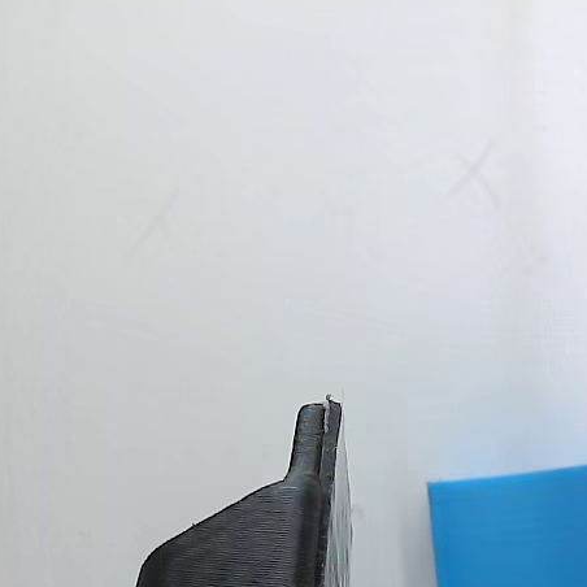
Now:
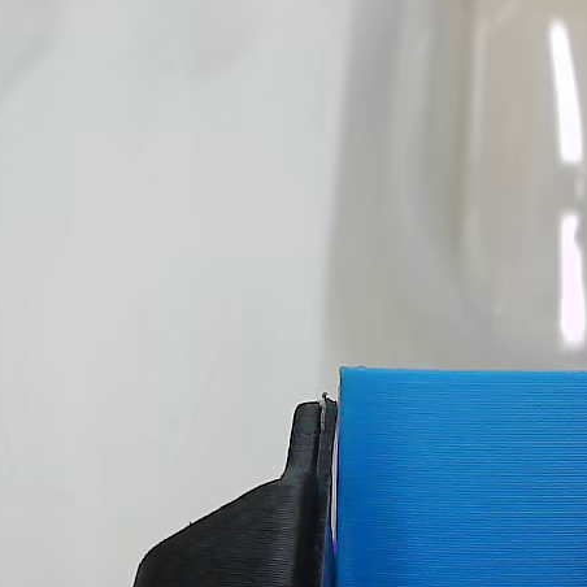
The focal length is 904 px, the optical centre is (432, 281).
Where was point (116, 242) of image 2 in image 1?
out of view
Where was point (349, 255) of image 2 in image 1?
out of view
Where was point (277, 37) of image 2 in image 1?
out of view
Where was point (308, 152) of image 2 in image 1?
out of view
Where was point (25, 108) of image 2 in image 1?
out of view
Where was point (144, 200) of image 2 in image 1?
out of view
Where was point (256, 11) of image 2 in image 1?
out of view
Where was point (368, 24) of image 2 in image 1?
out of view
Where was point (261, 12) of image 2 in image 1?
out of view
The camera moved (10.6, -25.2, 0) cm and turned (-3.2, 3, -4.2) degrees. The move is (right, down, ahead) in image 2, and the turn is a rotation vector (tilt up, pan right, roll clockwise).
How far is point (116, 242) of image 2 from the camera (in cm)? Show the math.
Same point in image 1: out of view, so can't triangulate
Estimated depth ~ 29.7 cm
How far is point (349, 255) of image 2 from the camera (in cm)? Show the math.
Same point in image 1: out of view, so can't triangulate
Estimated depth ~ 30.1 cm
